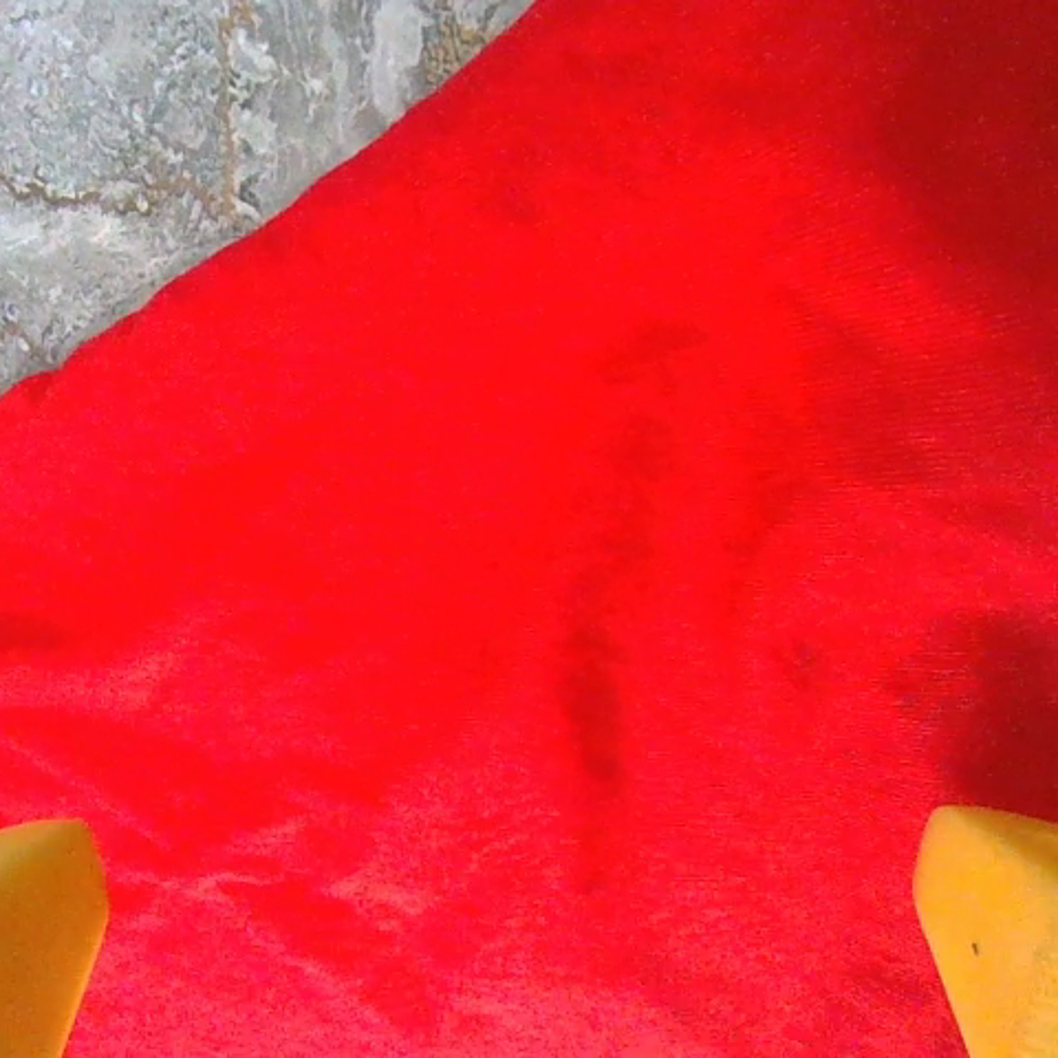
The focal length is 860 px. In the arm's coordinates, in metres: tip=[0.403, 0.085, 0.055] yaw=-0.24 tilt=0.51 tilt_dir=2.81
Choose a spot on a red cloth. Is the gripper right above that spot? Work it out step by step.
Red cloth: at (510, 600)
Where the gripper would land: (633, 687)
Offset right in the image ≈ -0.020 m
Offset up in the image ≈ 0.010 m
Image right, in the arm's axes = (cos(yaw), sin(yaw)) = (cos(-0.24), sin(-0.24)) = (0.971, -0.238)
Image up, in the arm's axes = (-sin(yaw), cos(yaw)) = (0.238, 0.971)
Move = offset right × image right + offset up × image up = -0.020 × (0.971, -0.238) + 0.010 × (0.238, 0.971) = (-0.017, 0.014) m
New position = tip + move = (0.403, 0.085) + (-0.017, 0.014) = (0.386, 0.099) m
Distance to move = √((-0.017)² + 0.014²) = 0.022 m
Lined up (within 0.02 m)? 0.022 ≥ 0.02, so no
